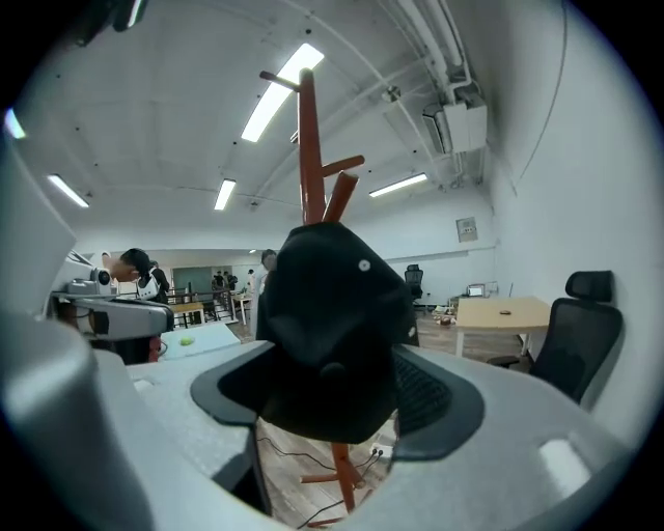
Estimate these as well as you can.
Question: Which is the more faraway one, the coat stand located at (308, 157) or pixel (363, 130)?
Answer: Pixel (363, 130).

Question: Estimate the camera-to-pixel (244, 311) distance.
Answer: Approx. 4.12 meters.

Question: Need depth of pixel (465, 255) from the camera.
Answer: Approx. 3.13 meters.

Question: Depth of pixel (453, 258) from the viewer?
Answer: Approx. 3.31 meters.

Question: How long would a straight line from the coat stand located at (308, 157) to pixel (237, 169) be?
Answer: Approx. 3.87 meters.

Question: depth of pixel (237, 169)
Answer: Approx. 2.81 meters.

